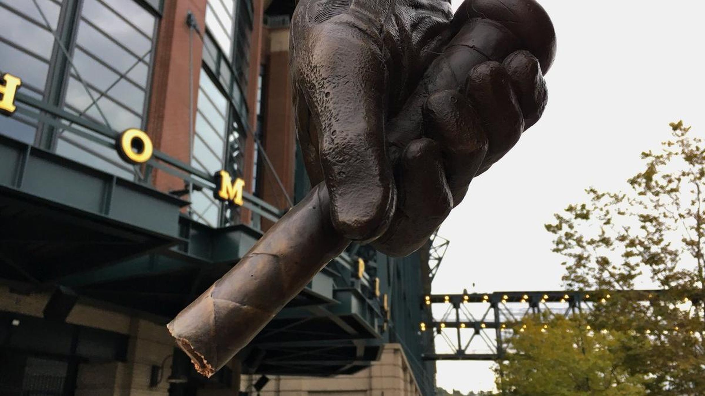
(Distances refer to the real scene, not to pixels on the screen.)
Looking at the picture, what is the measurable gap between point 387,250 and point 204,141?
16.6 meters

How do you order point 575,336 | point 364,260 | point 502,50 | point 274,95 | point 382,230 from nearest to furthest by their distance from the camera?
point 382,230 → point 502,50 → point 575,336 → point 364,260 → point 274,95

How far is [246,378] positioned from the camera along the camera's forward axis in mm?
25547

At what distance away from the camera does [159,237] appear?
9867mm

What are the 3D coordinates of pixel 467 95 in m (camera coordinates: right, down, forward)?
(0.31, -0.27, 1.69)

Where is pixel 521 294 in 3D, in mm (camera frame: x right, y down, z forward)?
(13805, 7865, 51812)

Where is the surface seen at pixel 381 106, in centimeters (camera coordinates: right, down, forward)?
(7, -23, 161)

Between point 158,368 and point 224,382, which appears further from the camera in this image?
point 224,382

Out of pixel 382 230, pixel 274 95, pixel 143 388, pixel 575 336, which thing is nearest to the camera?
pixel 382 230

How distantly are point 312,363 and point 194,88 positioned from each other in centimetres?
1142

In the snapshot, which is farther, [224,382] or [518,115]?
[224,382]

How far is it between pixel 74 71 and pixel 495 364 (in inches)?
1095

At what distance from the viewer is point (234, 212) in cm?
1905

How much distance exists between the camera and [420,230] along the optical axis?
5.81 feet

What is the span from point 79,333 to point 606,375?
14.1 m

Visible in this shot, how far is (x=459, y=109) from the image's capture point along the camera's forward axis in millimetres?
1655

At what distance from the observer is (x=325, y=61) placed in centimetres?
162

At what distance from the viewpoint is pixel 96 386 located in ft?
45.4

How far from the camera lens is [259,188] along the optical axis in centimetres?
3094

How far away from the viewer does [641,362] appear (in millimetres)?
15500

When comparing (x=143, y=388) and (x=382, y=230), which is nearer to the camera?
(x=382, y=230)

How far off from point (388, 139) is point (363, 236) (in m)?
0.35

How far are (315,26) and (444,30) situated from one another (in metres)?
0.49
